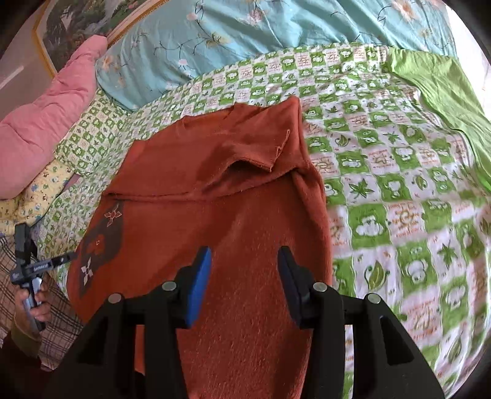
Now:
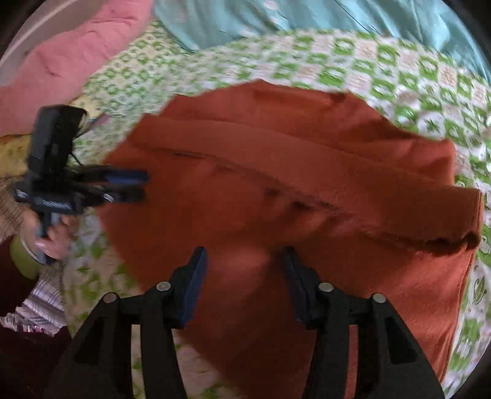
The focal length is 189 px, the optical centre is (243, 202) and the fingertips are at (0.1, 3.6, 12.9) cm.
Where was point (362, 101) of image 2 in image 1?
[245, 104]
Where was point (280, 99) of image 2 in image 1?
[200, 123]
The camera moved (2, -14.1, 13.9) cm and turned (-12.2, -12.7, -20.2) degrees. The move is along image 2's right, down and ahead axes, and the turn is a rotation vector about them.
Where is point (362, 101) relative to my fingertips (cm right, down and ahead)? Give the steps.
Match in image 1: (245, 104)
Lens distortion: too large to triangulate
Depth by eye ≈ 17.6 cm
Right of the camera ≈ 14.7 cm
Down from the camera ≈ -12.5 cm
Offset = (right, down, depth) - fingertips = (14.7, -12.5, 17.6) - (0.1, 3.6, 12.9) = (14.6, -16.1, 4.7) cm
Between the fingers? no
